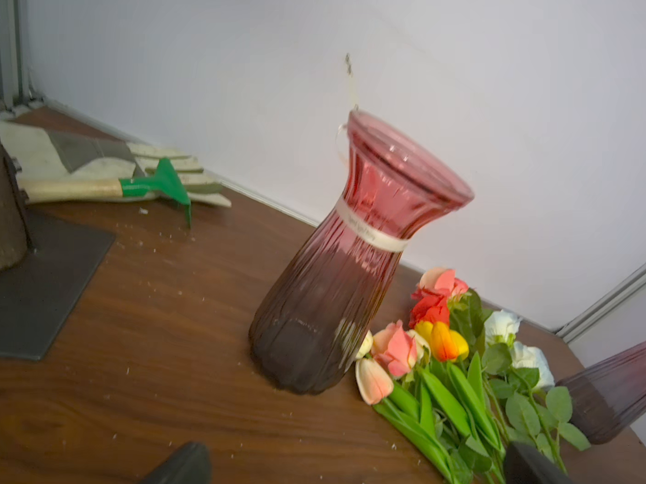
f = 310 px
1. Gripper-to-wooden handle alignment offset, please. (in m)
left 0.288 m, up 0.025 m
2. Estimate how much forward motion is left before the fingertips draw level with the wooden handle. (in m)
~0.227 m
